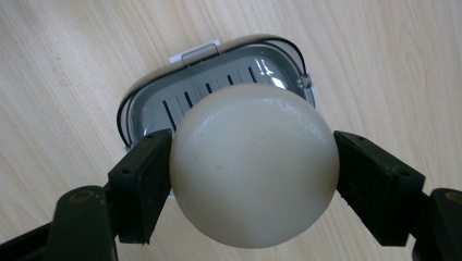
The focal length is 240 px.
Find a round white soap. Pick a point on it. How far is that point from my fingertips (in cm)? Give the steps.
Where the fingertips would meet: pixel (249, 144), depth ≈ 11.2 cm
Round white soap: pixel (254, 156), depth ≈ 7.5 cm
Ahead = object depth - fingertip depth = 7.5 - 11.2 = -3.7 cm
Right of the fingertips ≈ -0.1 cm
Down from the fingertips ≈ 0.2 cm
Straight-line distance = √(ahead² + right² + down²) = √((-3.7)² + (-0.1)² + 0.2²) = 3.7 cm
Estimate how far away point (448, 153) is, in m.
0.25
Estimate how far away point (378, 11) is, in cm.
20.8
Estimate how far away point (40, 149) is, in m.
0.19
